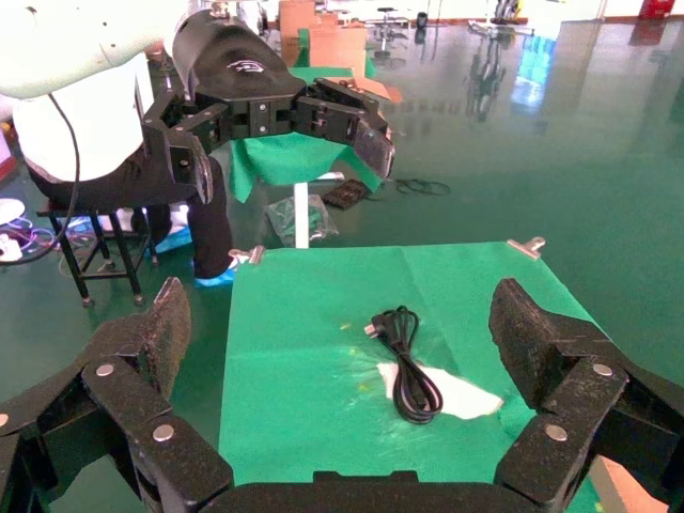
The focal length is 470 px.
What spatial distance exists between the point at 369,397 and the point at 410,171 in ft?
7.309

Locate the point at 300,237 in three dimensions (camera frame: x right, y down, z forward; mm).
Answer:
(-192, -85, 2131)

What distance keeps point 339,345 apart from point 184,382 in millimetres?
1009

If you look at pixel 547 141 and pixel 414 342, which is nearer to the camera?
pixel 414 342

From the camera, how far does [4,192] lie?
2.432 m

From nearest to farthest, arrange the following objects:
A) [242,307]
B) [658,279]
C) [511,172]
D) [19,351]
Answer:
1. [242,307]
2. [19,351]
3. [658,279]
4. [511,172]

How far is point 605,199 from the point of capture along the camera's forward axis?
2492mm

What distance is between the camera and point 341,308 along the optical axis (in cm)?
77.7

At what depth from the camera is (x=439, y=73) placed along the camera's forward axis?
4.311 metres

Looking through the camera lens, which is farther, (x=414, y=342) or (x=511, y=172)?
(x=511, y=172)

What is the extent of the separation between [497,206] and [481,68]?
256.6cm

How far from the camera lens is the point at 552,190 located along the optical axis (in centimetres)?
255.8

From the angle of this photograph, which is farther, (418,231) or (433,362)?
(418,231)

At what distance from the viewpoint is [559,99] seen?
12.336 ft

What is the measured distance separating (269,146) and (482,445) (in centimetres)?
147.3

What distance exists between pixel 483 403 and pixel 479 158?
2461 millimetres

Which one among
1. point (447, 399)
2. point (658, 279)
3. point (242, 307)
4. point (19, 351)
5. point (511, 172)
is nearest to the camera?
point (447, 399)

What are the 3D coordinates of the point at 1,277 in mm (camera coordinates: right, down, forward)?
(-1508, 92, 1943)

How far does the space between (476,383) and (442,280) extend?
0.782 ft

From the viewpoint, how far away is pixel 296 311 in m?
0.765

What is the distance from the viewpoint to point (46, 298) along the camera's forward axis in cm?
183.8

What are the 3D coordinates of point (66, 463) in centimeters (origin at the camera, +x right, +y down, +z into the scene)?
(-5.6, 4.2, 9.0)

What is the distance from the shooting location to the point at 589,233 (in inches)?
87.24
